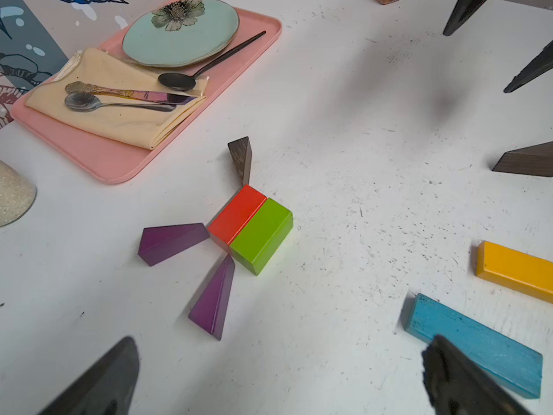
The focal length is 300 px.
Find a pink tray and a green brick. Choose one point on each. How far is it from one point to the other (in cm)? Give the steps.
Pink tray: pixel (113, 160), depth ≈ 38.0 cm
Green brick: pixel (254, 246), depth ≈ 27.0 cm
Difference across the image ≈ 20.6 cm
Depth difference = 38.0 − 27.0 = 11.0 cm
Distance = √(difference across the image² + depth difference²) = √(20.6² + 11.0²) = 23.4 cm
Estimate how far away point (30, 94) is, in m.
0.46
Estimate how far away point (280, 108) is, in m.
0.42
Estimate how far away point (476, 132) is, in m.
0.36
